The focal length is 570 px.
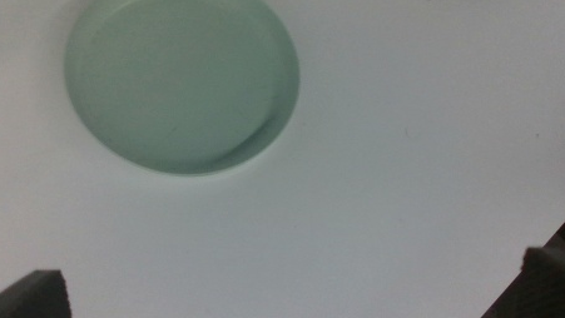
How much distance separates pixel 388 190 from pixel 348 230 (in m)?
0.051

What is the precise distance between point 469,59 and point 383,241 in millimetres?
200

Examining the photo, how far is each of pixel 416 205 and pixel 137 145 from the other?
0.233 metres

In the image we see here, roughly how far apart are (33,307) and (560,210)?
486 mm

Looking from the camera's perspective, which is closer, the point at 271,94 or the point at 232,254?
the point at 232,254

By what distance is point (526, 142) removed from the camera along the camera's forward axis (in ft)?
1.687

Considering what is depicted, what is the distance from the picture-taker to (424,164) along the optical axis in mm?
488

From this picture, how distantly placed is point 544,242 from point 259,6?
1.040 ft

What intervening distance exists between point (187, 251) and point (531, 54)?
374 mm

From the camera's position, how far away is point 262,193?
45.1 centimetres

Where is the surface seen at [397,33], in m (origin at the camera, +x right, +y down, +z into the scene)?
(0.107, -0.117, 0.532)

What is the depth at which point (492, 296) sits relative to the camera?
45.7 centimetres

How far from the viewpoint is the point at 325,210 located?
17.98 inches

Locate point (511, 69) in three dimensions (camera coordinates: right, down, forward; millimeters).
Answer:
(215, -84, 539)

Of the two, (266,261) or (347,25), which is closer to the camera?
(266,261)

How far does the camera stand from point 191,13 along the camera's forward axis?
1.623ft

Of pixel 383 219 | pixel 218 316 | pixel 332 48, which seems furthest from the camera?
pixel 332 48

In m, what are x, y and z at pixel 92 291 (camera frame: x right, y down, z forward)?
(-0.136, 0.094, 0.403)

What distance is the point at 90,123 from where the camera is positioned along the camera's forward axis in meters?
0.439

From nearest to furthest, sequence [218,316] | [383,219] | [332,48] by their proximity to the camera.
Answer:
1. [218,316]
2. [383,219]
3. [332,48]

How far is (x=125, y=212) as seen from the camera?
1.399ft

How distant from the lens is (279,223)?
446 millimetres
